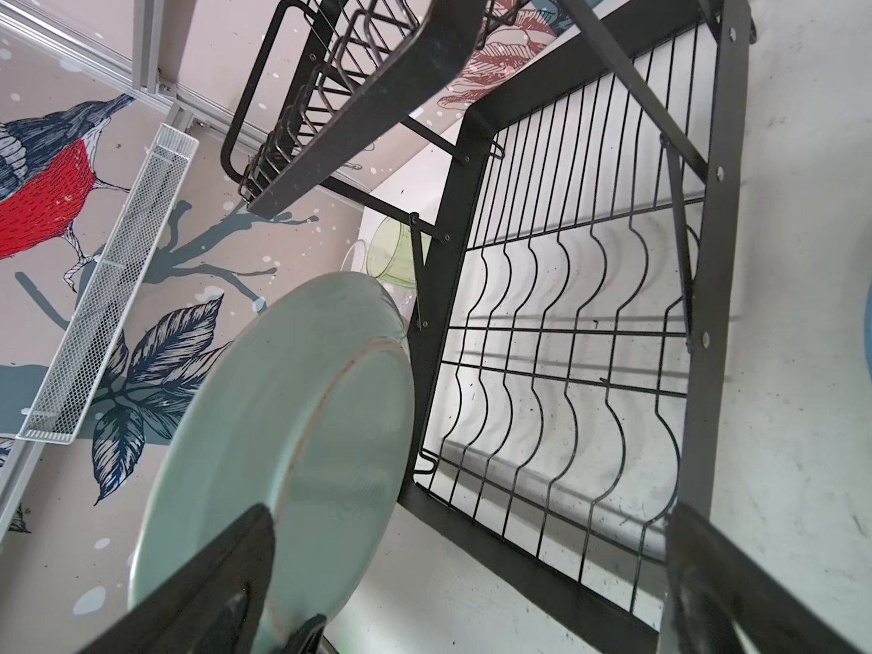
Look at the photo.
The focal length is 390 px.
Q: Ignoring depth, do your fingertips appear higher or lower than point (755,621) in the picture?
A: higher
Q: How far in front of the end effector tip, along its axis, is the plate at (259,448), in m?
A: 0.040m
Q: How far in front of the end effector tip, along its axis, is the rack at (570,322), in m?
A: 0.224m
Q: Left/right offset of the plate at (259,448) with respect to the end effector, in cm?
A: left 7.2cm
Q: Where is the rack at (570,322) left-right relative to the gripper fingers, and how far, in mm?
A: right 88mm
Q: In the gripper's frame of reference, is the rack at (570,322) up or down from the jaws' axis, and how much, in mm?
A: down 78mm
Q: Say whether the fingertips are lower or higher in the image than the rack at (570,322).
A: lower
